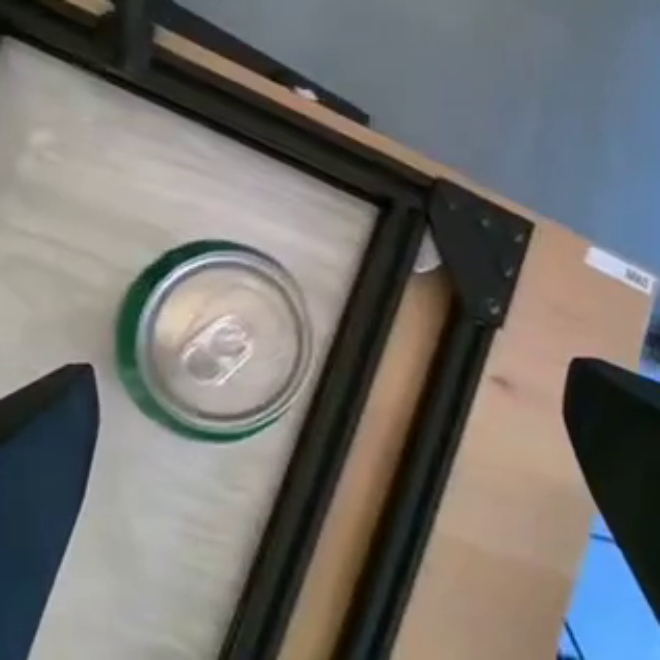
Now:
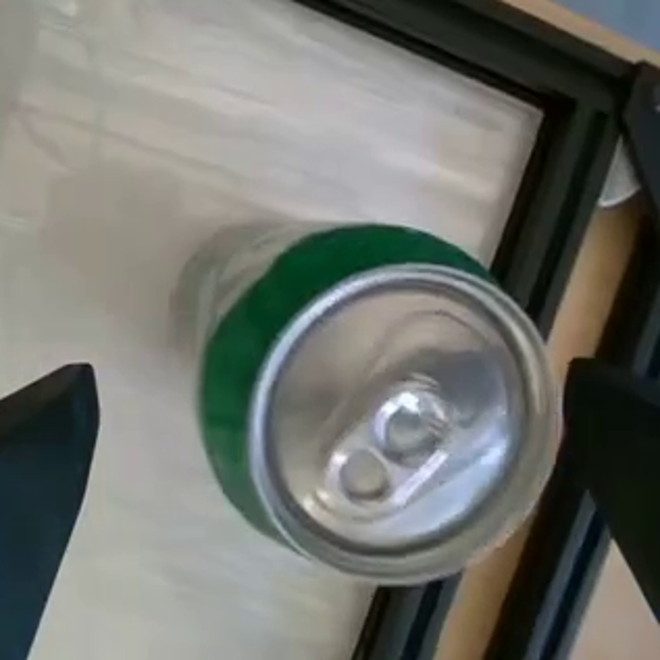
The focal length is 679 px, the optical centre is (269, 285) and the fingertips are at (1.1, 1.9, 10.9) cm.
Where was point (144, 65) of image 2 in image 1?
[104, 164]
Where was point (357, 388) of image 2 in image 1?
[198, 320]
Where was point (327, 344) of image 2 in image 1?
[183, 295]
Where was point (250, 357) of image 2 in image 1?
[141, 302]
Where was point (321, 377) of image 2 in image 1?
[179, 313]
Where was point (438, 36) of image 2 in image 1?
[304, 155]
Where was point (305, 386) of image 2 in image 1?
[169, 317]
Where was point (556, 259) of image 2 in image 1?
[385, 307]
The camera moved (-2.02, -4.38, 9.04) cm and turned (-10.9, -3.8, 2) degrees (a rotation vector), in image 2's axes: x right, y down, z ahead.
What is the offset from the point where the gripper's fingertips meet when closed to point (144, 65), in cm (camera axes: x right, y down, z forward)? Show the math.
Match in image 1: (104, 164)
Lens distortion: small
Without the rotation = (104, 164) rotated by (10.9, 3.8, -2) degrees = (137, 33)
Disparity in y = 33 - 65 = -32 px
Pixels from centre = 33 - 285 = -252 px
Depth = (focal length * move down - pixels from centre * move ahead) / disparity = (679 * (-4.38) - (-252) * 9.04) / (-32) = (-2974.02 - (-2278.08)) / (-32) = -695.94 / (-32) = 21.7 cm
Right of the camera = (x - centre x) * depth / focal length = (144 - 269) * 21.7 / 679 = -4.0 cm
Down from the camera = (y - centre y) * depth / focal length = (65 - 285) * 21.7 / 679 = -7.0 cm
From the fingertips = (right, down, depth) - fingertips = (-4.0, -7.0, 21.7) - (1.1, 1.9, 10.9) = (-5.1, -8.9, 10.8) cm
Between the fingers? no
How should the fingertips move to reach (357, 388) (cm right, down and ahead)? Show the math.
Match in image 1: (198, 320)
Lens distortion: small
Without the rotation = (198, 320) rotated by (10.9, 3.8, -2) degrees = (242, 192)
Disparity in y = 192 - 388 = -196 px
Pixels from centre = 192 - 285 = -93 px
Depth = (focal length * move down - pixels from centre * move ahead) / disparity = (679 * (-4.38) - (-93) * 9.04) / (-196) = (-2974.02 - (-840.72)) / (-196) = -2133.3 / (-196) = 10.9 cm
Right of the camera = (x - centre x) * depth / focal length = (357 - 269) * 10.9 / 679 = 1.4 cm
Down from the camera = (y - centre y) * depth / focal length = (388 - 285) * 10.9 / 679 = 1.7 cm
From the fingertips = (right, down, depth) - fingertips = (1.4, 1.7, 10.9) - (1.1, 1.9, 10.9) = (0.3, -0.2, 0.0) cm
Between the fingers? yes
